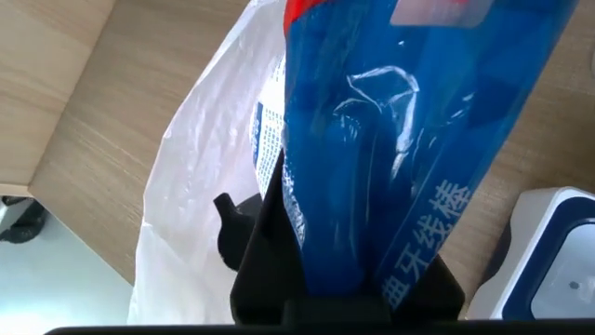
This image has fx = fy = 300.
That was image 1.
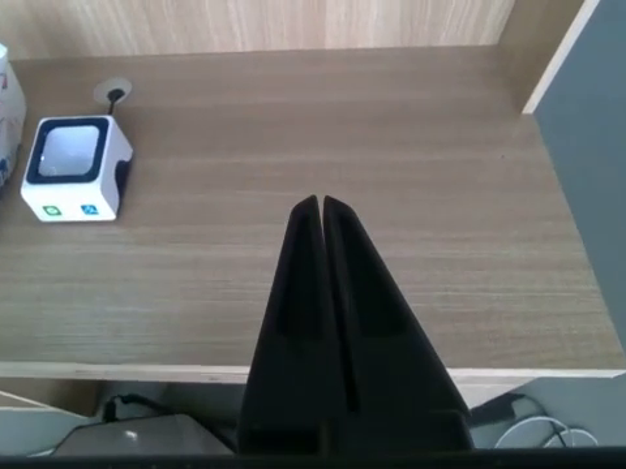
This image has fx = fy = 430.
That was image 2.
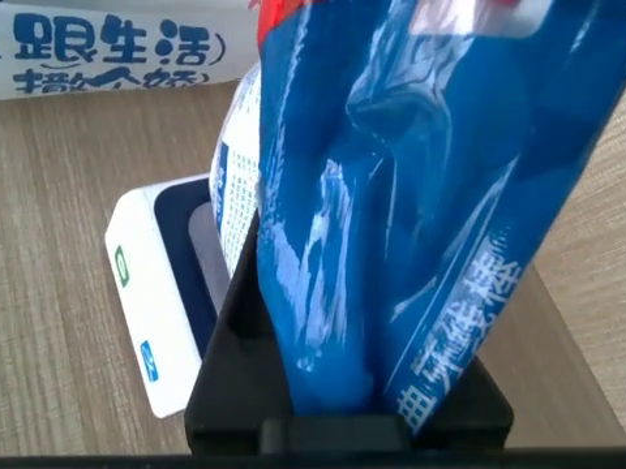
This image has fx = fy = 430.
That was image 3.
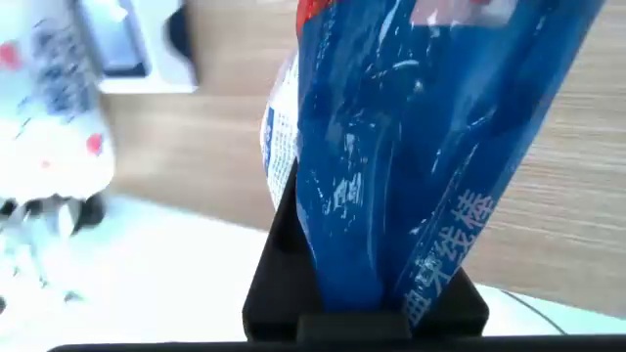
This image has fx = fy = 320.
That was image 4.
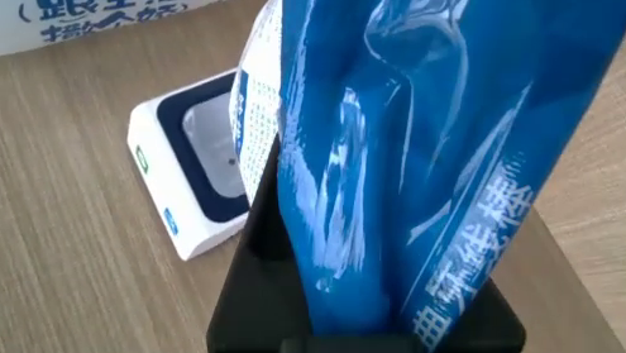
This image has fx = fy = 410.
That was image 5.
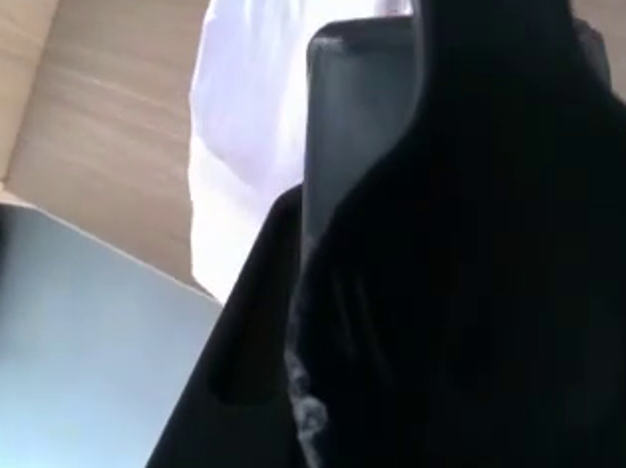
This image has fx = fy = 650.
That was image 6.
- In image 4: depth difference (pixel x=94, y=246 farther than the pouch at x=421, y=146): 194.3 centimeters
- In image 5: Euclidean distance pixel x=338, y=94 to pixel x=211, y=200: 18.0 centimeters
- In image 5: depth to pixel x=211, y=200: 23.2 centimeters
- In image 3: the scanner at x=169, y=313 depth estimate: 15.8 centimeters
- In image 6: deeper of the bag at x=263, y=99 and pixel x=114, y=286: pixel x=114, y=286
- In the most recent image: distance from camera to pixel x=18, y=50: 62.7 centimeters
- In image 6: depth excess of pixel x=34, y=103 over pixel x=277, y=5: 24.4 centimeters
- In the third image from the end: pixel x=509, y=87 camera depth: 5.4 centimeters
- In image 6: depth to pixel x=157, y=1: 57.6 centimeters
